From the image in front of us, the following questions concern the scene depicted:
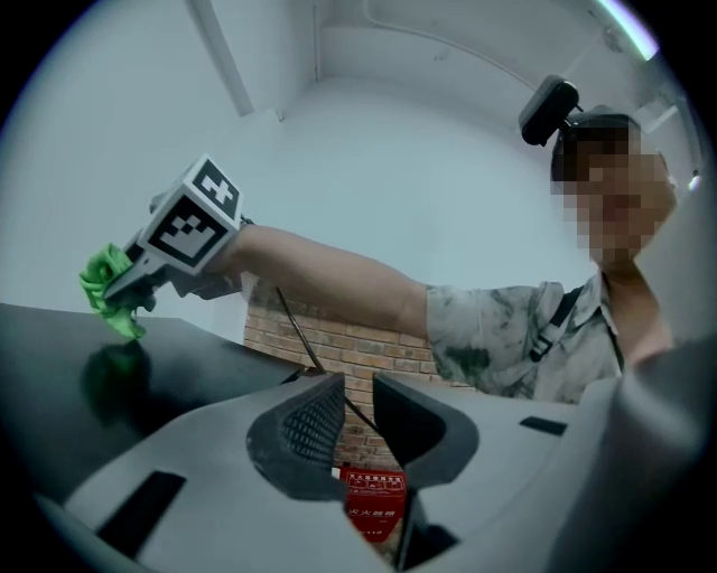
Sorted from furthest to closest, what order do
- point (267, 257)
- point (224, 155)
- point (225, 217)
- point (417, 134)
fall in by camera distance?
point (417, 134), point (224, 155), point (267, 257), point (225, 217)

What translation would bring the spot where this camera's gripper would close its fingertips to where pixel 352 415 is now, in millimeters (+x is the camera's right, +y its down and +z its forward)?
(-37, 546, 564)

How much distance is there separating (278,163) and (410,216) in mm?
707

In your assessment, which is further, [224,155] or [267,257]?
[224,155]

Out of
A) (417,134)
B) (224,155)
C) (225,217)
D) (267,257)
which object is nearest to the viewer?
(225,217)

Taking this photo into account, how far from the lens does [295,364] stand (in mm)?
247

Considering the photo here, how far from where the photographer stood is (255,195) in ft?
2.178

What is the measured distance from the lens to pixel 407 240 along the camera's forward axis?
2.183 ft

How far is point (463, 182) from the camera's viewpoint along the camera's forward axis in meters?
0.738

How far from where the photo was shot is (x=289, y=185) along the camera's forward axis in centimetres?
67.9

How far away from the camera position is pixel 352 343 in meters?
0.720

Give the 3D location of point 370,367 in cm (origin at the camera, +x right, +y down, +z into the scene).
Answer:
(5.2, 35.9, 70.7)

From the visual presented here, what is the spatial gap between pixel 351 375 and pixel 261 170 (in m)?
1.086

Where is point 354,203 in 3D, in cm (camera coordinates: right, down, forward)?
(-1.7, -36.0, 67.7)

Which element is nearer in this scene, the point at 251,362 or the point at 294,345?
the point at 251,362

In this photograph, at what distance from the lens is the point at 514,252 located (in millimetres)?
707

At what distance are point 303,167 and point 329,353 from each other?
0.886m

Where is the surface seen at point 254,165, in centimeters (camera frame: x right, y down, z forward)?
(-53.1, -62.8, 67.5)

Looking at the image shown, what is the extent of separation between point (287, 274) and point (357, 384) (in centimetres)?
68.0

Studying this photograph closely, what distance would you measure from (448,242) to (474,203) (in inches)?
12.55

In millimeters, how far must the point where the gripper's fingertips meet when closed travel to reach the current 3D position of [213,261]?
184

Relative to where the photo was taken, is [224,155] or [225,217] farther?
[224,155]

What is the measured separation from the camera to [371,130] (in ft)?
2.498

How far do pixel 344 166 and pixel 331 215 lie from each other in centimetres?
29.0

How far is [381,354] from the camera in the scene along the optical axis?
71.7 cm

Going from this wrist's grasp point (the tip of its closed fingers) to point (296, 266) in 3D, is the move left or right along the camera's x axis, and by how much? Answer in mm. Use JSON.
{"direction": "left", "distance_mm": 81}

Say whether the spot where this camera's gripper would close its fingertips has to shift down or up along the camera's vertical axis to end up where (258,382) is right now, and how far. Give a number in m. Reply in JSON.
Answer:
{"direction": "down", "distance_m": 0.062}
